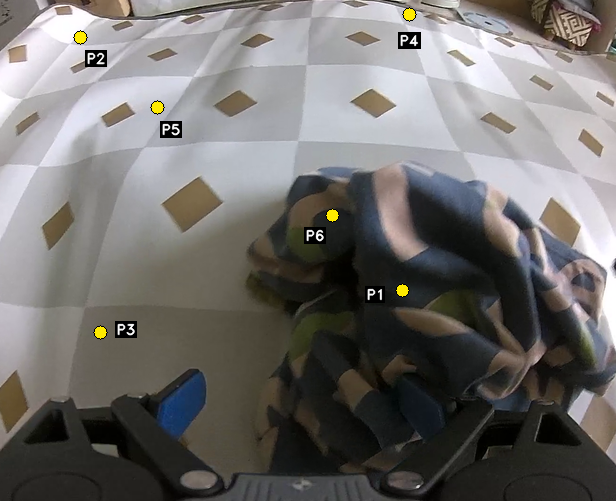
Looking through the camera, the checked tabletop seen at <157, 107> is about 17 inches away.
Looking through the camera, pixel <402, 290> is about 6 inches away.
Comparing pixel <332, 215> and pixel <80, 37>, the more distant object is pixel <80, 37>.
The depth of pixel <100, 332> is 9 inches.
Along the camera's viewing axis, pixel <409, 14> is 23 inches out.
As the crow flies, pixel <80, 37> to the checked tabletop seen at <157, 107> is 17 inches.
